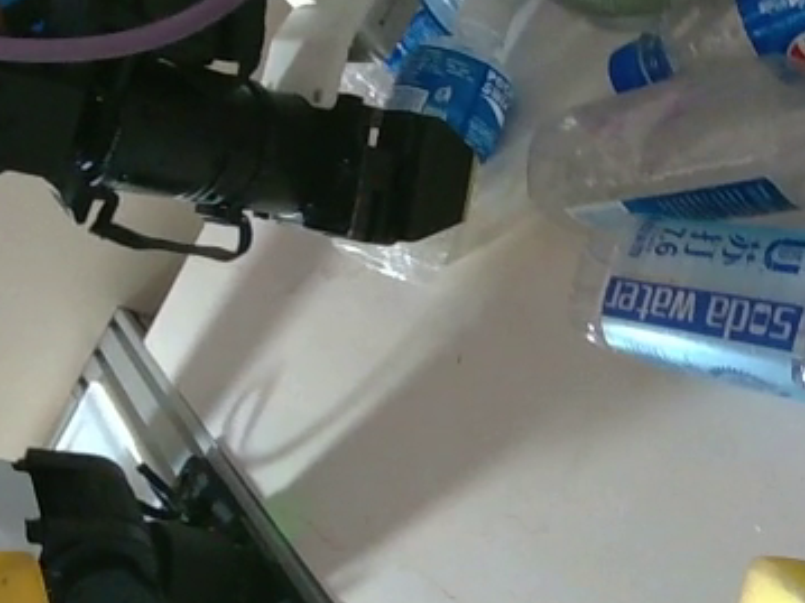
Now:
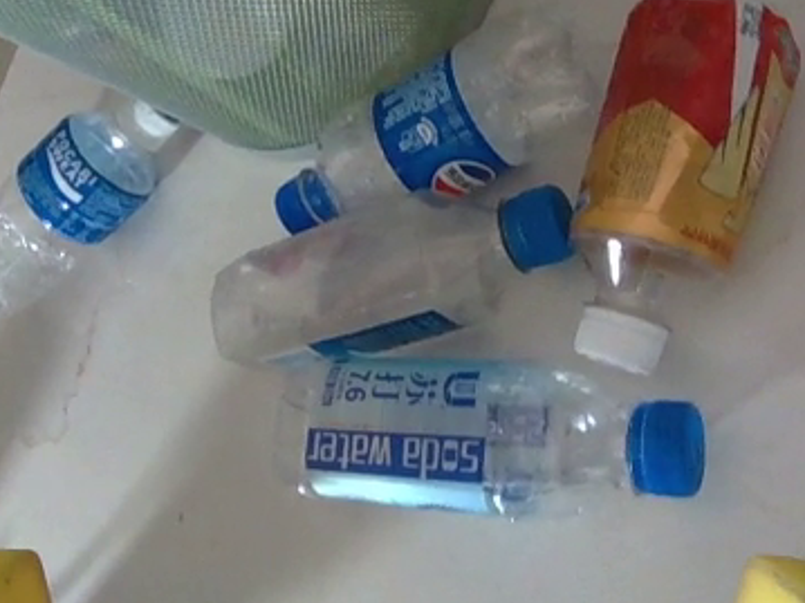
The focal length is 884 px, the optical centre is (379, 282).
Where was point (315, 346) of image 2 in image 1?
[627, 203]
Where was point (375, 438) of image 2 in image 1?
[680, 293]
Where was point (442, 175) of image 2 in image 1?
[801, 43]
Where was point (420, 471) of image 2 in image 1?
[723, 331]
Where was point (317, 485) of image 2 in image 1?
[609, 333]
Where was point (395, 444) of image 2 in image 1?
[701, 302]
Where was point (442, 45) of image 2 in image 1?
out of view
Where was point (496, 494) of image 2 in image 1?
out of view
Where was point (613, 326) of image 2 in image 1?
out of view
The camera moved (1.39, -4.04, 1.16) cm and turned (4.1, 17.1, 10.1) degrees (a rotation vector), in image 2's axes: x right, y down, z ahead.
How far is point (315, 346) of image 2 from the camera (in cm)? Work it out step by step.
Same point in image 1: (627, 203)
Lens distortion: small
With the camera's turn undone = (627, 203) rotated by (-4.1, -17.1, -10.1) degrees = (346, 250)
Parallax in y = 250 − 346 = -96 px
Pixels from centre = 250 − 282 = -32 px
Depth = (focal length × move down − pixels from centre × move ahead) / parallax = (884 × (-4.04) − (-32) × 1.16) / (-96) = (-3571.36 − (-37.12)) / (-96) = -3534.24 / (-96) = 36.8 cm
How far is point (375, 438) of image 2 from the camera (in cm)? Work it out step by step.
Same point in image 1: (680, 293)
Lens distortion: small
With the camera's turn undone = (680, 293) rotated by (-4.1, -17.1, -10.1) degrees = (410, 327)
Parallax in y = 327 − 438 = -111 px
Pixels from centre = 327 − 282 = 45 px
Depth = (focal length × move down − pixels from centre × move ahead) / parallax = (884 × (-4.04) − 45 × 1.16) / (-111) = (-3571.36 − 52.2) / (-111) = -3623.56 / (-111) = 32.6 cm
